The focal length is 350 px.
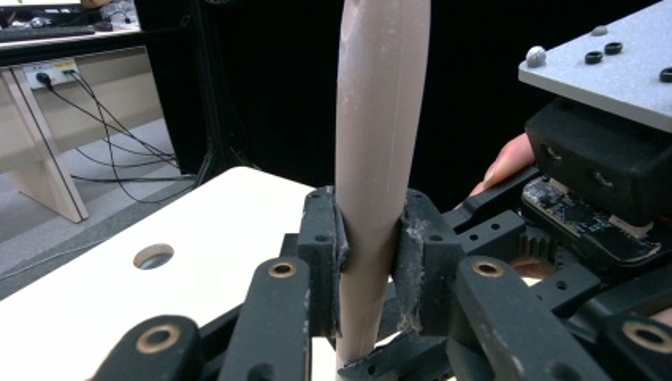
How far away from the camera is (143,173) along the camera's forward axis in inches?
71.11

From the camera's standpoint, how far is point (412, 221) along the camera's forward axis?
8.8 centimetres

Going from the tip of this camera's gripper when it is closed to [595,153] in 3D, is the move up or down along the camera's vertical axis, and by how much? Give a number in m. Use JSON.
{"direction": "up", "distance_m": 0.018}

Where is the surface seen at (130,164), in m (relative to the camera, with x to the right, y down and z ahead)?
(-1.121, -0.145, 1.868)

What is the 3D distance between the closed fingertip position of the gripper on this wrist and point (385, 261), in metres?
0.022

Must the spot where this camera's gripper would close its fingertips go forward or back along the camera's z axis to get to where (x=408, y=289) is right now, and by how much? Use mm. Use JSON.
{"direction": "back", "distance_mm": 28}

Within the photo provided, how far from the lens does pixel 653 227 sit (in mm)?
110

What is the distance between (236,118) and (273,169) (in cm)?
25.8

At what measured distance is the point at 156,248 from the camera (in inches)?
18.31

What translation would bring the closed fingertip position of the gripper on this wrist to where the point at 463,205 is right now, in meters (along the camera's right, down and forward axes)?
(0.048, -0.001, 0.041)

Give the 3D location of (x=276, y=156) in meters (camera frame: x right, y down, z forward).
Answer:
(-0.247, -0.143, 1.428)

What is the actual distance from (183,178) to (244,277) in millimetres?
1510

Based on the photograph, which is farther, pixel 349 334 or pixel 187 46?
pixel 187 46

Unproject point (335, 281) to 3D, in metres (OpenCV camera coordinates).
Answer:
(0.000, 0.021, 0.079)

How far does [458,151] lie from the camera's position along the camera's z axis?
1.033 m

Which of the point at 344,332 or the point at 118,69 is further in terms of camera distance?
the point at 118,69

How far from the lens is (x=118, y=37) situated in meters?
0.991

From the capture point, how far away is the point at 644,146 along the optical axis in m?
0.092

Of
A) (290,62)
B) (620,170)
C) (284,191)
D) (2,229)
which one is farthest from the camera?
(2,229)

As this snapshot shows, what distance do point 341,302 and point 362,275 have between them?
0.054 feet

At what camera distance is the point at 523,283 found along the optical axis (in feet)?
0.213

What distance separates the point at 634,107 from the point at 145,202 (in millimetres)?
1796

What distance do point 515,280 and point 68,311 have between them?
1.502 ft

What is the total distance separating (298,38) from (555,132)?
1.137 m

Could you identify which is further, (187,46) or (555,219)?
(187,46)

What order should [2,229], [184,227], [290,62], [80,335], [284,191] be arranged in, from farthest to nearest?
[2,229] > [290,62] > [284,191] > [184,227] > [80,335]

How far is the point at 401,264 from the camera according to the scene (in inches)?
3.58
